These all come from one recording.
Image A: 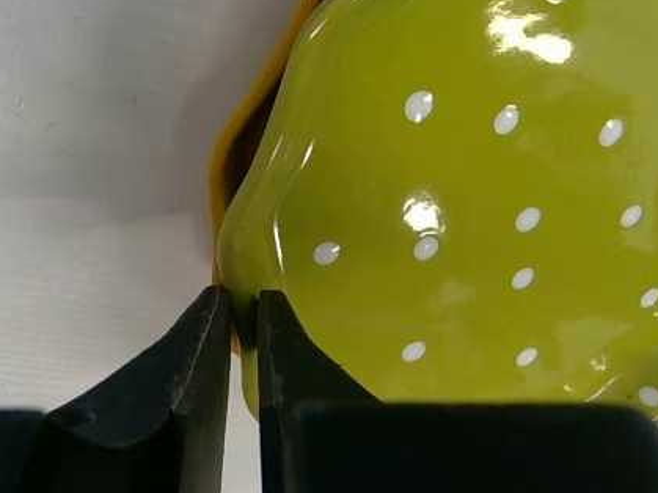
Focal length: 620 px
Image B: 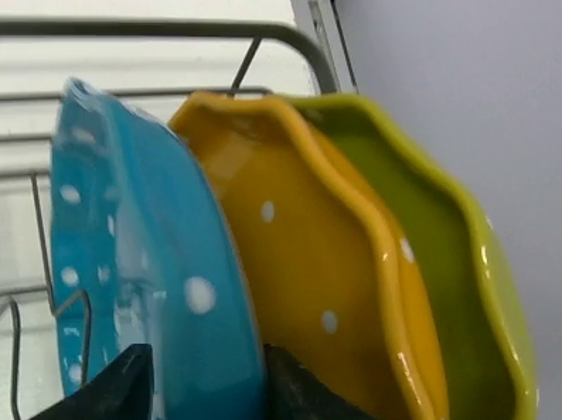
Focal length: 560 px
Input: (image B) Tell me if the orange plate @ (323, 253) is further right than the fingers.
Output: yes
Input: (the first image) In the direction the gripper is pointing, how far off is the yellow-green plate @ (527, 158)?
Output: Counting only the direction the gripper points, the yellow-green plate @ (527, 158) is ahead of the jaw tips by 3.2 cm.
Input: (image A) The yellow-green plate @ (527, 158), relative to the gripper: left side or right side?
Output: Relative to my fingers, the yellow-green plate @ (527, 158) is on my right.
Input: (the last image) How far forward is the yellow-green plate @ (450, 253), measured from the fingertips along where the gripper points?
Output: The along-axis distance from the fingertips to the yellow-green plate @ (450, 253) works out to 1.9 cm.
